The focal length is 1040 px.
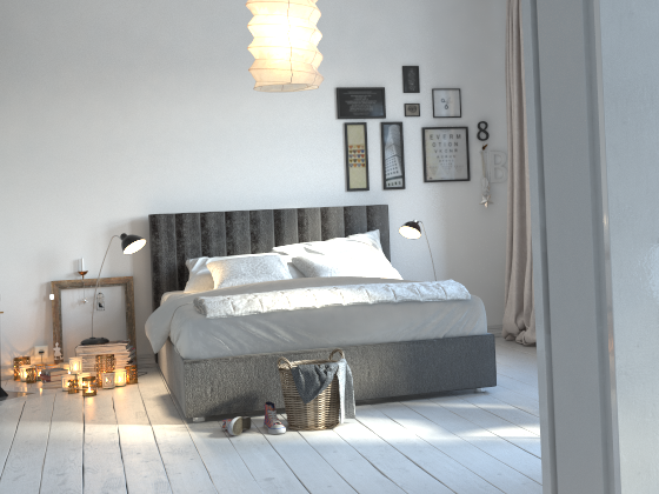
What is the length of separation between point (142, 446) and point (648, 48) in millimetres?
3490

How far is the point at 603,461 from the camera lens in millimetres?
2055

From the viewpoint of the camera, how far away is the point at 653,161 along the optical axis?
1.96 m

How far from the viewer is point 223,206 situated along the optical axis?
24.5 ft

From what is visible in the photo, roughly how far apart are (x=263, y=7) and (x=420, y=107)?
333cm

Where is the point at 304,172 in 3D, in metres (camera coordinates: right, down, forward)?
(-0.18, -0.54, 7.59)

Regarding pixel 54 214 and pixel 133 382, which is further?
pixel 54 214

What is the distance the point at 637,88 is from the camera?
195 cm

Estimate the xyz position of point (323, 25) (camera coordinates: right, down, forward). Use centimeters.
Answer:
(-5, -162, 759)

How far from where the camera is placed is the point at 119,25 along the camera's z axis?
728cm

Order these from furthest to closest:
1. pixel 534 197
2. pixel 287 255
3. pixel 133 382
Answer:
1. pixel 287 255
2. pixel 133 382
3. pixel 534 197

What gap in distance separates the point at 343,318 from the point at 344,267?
146 centimetres

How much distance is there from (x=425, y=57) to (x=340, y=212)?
1.37 meters

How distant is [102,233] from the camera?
730 centimetres

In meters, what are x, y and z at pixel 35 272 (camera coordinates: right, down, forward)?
(-1.95, 0.16, 7.21)

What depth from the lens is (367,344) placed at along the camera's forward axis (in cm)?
548

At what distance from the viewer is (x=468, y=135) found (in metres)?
7.86

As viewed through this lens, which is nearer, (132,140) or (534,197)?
(534,197)

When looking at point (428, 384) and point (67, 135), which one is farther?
point (67, 135)

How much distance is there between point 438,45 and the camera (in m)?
7.79

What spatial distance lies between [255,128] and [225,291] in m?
1.76

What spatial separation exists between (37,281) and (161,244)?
849mm

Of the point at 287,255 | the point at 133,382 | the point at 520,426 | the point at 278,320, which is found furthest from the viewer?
the point at 287,255
